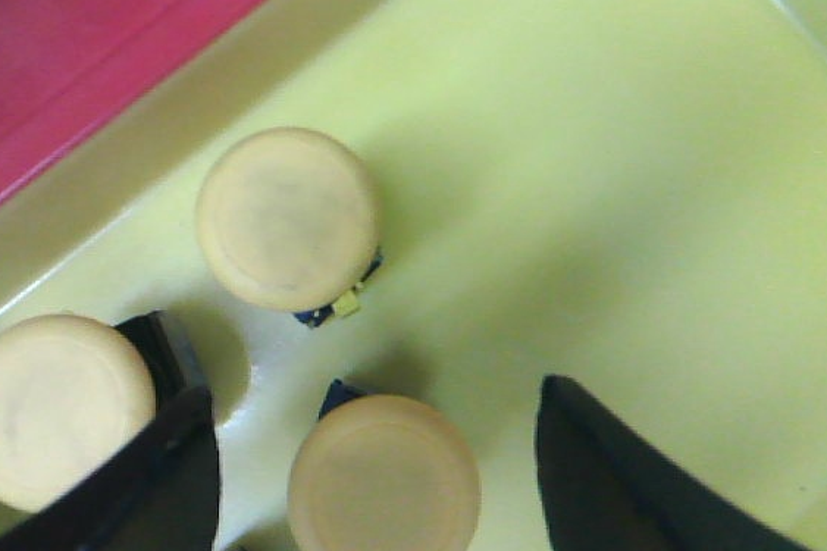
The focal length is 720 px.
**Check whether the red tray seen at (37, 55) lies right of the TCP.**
No.

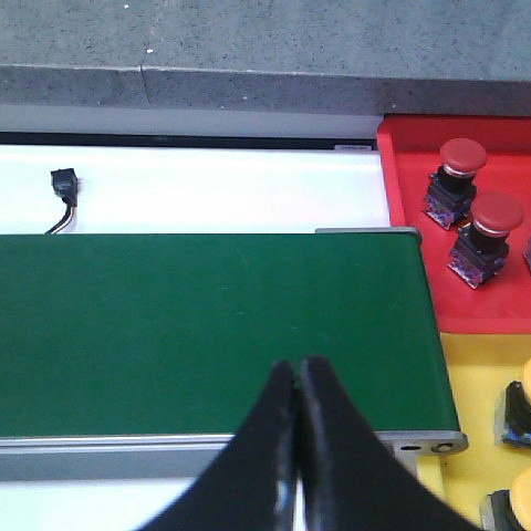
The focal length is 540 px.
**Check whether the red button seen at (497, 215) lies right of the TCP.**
Yes.

